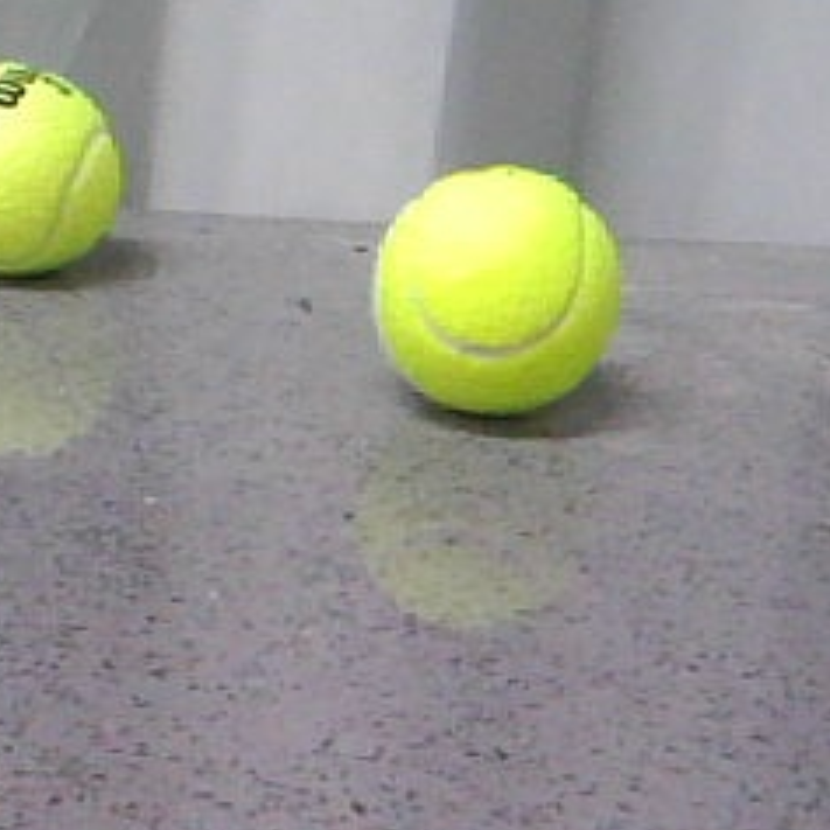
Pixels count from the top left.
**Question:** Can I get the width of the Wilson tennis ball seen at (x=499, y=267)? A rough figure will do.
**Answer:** It measures about 6cm.

